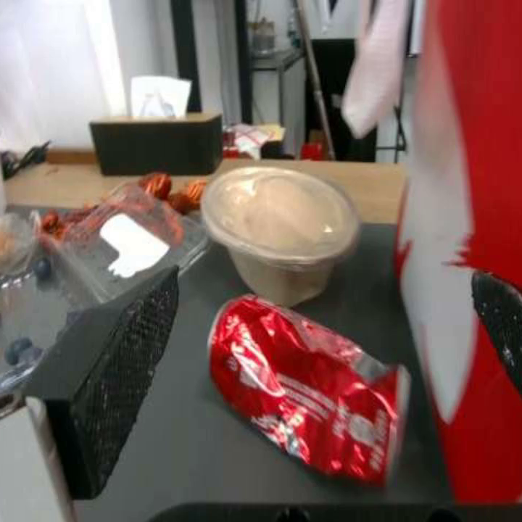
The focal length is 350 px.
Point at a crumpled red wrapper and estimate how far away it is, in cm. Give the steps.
Pixel: (307, 385)
Endpoints: (209, 340), (401, 440)
Size in the image = √((401 - 209)² + (440 - 340)²) = 216 px
True size ≈ 14.0 cm
Depth = focal length × true size / size in the image = 350 × 14.0 / 216 = 22.7 cm
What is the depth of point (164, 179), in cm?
50.0
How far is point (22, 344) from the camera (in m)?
0.297
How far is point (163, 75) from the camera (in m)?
0.878
